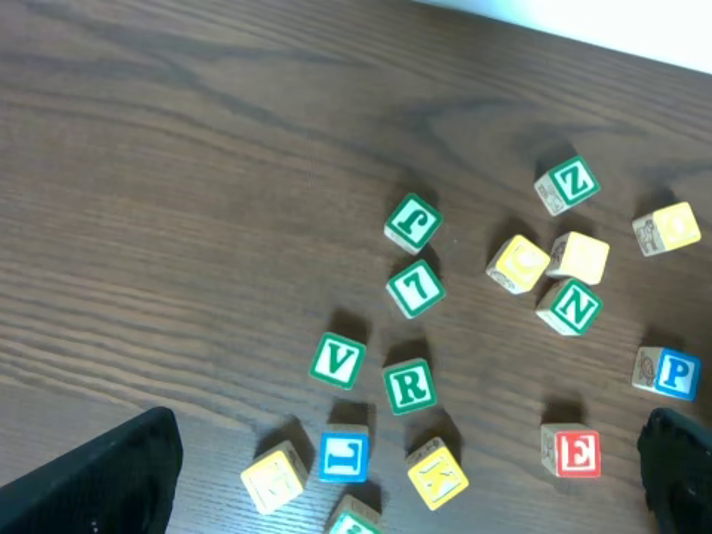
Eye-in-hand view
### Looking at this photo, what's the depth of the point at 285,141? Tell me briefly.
0.375 metres.

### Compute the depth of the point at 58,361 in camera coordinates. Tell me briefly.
The point at 58,361 sits about 0.357 metres away.

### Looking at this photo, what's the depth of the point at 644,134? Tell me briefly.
Maybe 0.368 metres.

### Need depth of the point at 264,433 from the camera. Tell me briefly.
The point at 264,433 sits about 0.345 metres away.

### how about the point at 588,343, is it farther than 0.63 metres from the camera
No

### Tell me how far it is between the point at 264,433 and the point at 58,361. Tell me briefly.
About 0.153 metres.

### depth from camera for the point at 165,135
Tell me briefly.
Looks like 0.379 metres.

